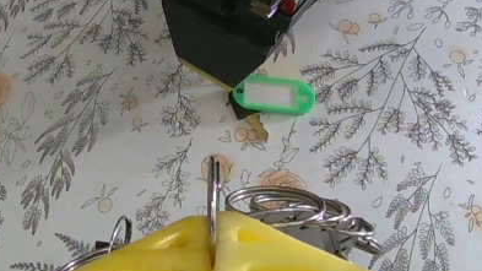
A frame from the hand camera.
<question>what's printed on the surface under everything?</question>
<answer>It has a botanical print of leafy sprigs and small orange-brown flowers on a pale background.</answer>
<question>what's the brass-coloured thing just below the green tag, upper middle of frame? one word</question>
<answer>key</answer>
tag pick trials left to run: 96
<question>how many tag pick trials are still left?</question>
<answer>96 trials</answer>
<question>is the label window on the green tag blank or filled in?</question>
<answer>looks blank</answer>
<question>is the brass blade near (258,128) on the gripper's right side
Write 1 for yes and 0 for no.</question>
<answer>1</answer>
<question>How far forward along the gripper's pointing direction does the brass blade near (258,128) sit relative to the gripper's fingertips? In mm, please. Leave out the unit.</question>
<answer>168</answer>
